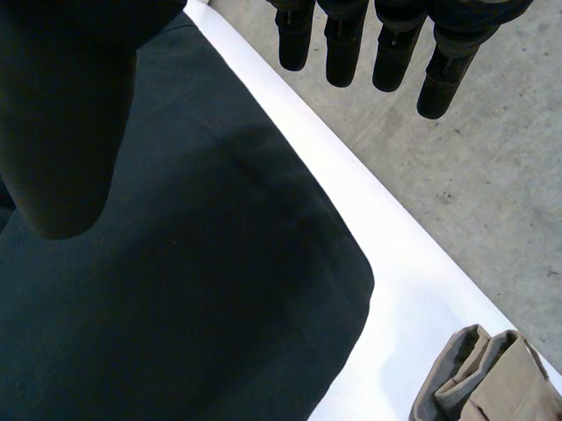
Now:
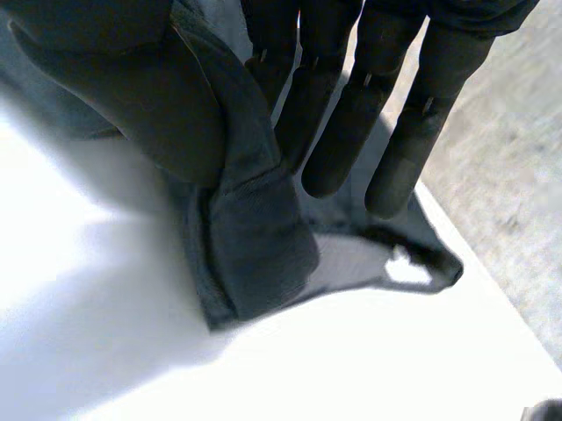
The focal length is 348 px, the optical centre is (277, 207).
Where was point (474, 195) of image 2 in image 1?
[414, 176]
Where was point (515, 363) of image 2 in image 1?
[449, 308]
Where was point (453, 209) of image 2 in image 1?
[400, 190]
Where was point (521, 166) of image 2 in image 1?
[445, 148]
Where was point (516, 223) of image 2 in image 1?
[449, 195]
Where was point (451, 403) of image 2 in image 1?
[383, 343]
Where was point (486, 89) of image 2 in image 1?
[409, 86]
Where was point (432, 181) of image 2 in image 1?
[380, 169]
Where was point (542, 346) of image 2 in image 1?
[482, 291]
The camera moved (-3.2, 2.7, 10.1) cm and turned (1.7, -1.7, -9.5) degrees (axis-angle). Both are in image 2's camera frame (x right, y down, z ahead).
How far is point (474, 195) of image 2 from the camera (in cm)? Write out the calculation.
In image 1: (414, 176)
Lens distortion: small
Corrected for the turn = (414, 176) rotated by (-1.7, 1.7, 9.5) degrees = (428, 210)
Shift in x = 428 − 474 = -46 px
Pixels from centre = 428 − 277 = 151 px
Depth = (focal length × move right − pixels from centre × move ahead) ÷ shift = (348 × (-3.2) − 151 × 10.1) ÷ (-46) = (-1113.6 − 1525.1) ÷ (-46) = -2638.7 ÷ (-46) = 57.4 cm
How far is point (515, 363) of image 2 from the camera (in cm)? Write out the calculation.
In image 1: (449, 308)
Lens distortion: small
Corrected for the turn = (449, 308) rotated by (-1.7, 1.7, 9.5) degrees = (443, 350)
Shift in x = 443 − 515 = -72 px
Pixels from centre = 443 − 277 = 166 px
Depth = (focal length × move right − pixels from centre × move ahead) ÷ shift = (348 × (-3.2) − 166 × 10.1) ÷ (-72) = (-1113.6 − 1676.6) ÷ (-72) = -2790.2 ÷ (-72) = 38.8 cm
